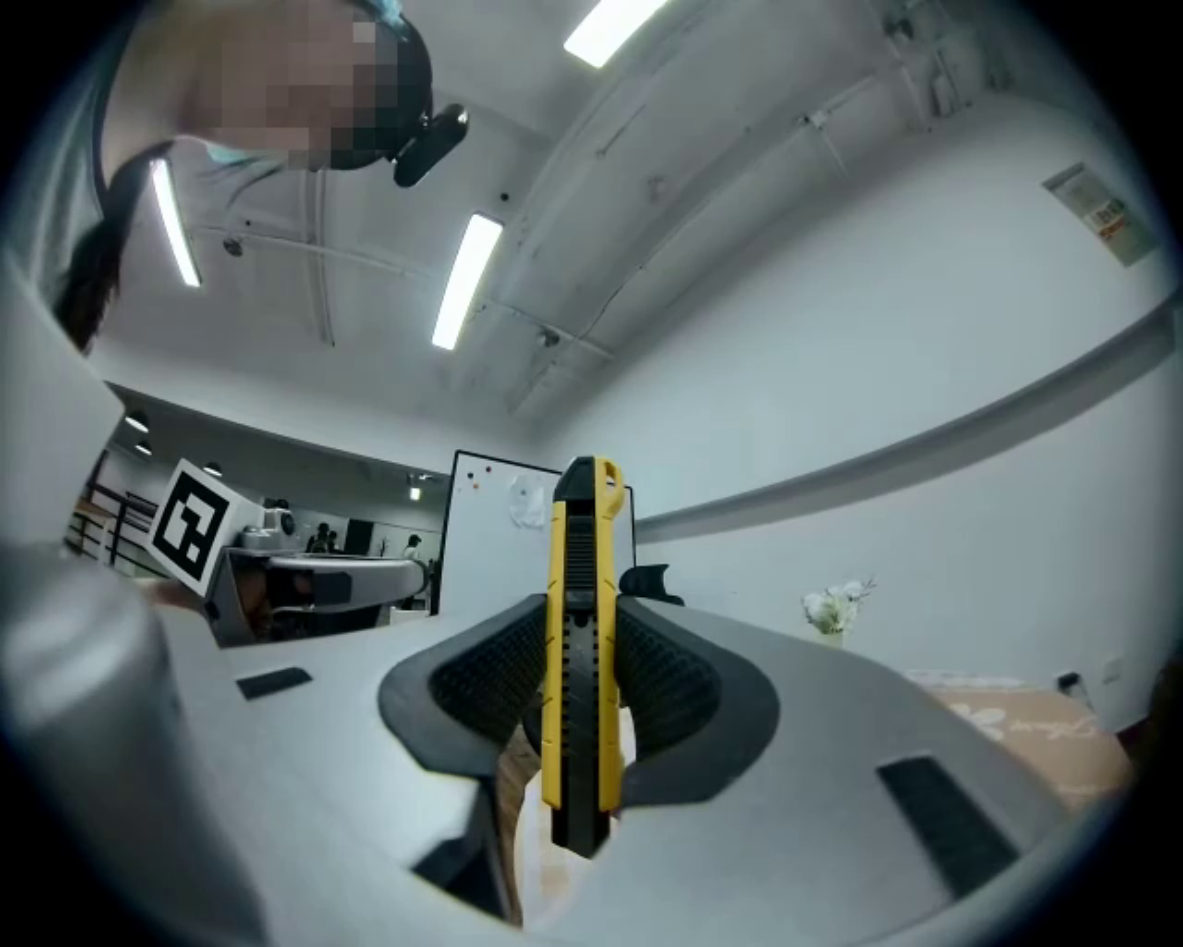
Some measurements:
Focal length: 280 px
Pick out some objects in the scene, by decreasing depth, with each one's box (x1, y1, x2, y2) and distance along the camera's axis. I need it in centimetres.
- whiteboard: [368, 523, 442, 564]; 455.1 cm
- whiteboard: [438, 451, 634, 618]; 131.1 cm
- ceiling light: [433, 215, 503, 350]; 130.3 cm

